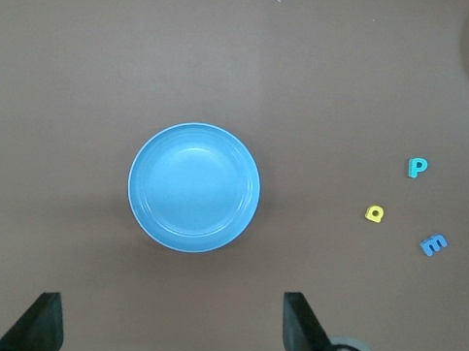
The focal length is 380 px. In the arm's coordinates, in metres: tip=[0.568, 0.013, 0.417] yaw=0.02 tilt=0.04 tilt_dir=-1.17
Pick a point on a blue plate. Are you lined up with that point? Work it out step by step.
Blue plate: at (192, 187)
Going straight down, the gripper lands at: (187, 165)
Offset right in the image ≈ 0.008 m
Offset up in the image ≈ -0.034 m
Image right, in the arm's axes = (cos(yaw), sin(yaw)) = (cos(0.02), sin(0.02)) = (1.000, 0.020)
Image up, in the arm's axes = (-sin(yaw), cos(yaw)) = (-0.020, 1.000)
Move = offset right × image right + offset up × image up = 0.008 × (1.000, 0.020) + (-0.034) × (-0.020, 1.000) = (0.009, -0.034) m
New position = tip + move = (0.568, 0.013) + (0.009, -0.034) = (0.577, -0.021) m
Length of the move = √(0.009² + (-0.034)²) = 0.035 m
Lined up (within 0.02 m)? 0.035 ≥ 0.02, so no
